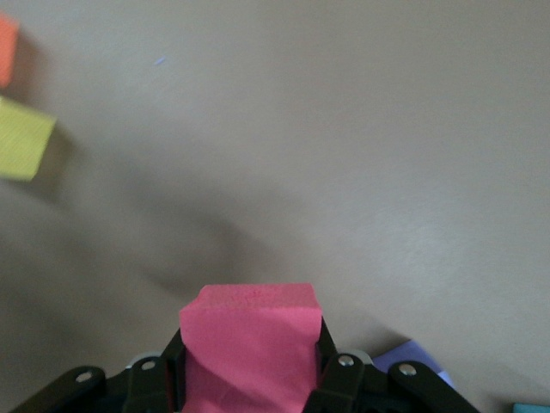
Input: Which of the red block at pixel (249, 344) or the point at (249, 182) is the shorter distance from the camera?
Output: the red block at pixel (249, 344)
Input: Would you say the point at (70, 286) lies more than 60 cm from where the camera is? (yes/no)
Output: no
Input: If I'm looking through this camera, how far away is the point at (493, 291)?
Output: 28.6 cm
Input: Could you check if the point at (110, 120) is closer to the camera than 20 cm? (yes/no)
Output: no
